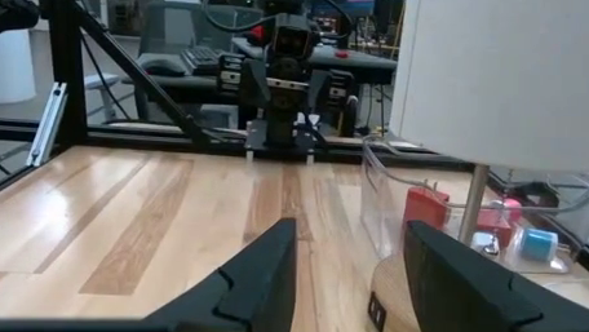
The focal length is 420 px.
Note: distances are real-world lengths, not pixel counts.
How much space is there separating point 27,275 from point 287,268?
40.4 centimetres

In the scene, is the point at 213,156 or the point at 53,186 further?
the point at 213,156

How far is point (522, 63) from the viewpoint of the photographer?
0.24 m

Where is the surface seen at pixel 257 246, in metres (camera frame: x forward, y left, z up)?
(0.087, 0.007, -0.016)

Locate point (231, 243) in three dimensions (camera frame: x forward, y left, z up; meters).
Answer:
(0.479, 0.070, -0.088)

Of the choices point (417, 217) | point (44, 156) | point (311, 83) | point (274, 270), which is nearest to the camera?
point (274, 270)

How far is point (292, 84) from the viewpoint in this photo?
0.58m

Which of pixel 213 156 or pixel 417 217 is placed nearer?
pixel 417 217

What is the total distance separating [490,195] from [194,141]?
52.2cm

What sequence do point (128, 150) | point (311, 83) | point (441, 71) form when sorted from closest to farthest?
point (441, 71), point (311, 83), point (128, 150)

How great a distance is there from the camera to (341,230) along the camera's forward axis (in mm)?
529

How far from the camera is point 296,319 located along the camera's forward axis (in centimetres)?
36.7

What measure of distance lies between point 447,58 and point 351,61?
0.95 meters

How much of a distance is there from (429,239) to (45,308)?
1.216 ft

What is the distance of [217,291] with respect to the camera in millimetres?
67

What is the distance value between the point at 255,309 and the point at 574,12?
0.25 meters

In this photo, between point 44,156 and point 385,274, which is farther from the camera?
point 44,156

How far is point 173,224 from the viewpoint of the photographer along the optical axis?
51.1 cm

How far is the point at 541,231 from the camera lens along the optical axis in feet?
1.52

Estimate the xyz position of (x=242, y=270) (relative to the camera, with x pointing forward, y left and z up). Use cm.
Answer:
(7.5, 0.9, -1.9)

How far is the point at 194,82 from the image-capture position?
1.11 metres

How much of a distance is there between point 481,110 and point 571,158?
6.1cm

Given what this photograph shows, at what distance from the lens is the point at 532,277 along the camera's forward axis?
1.502ft
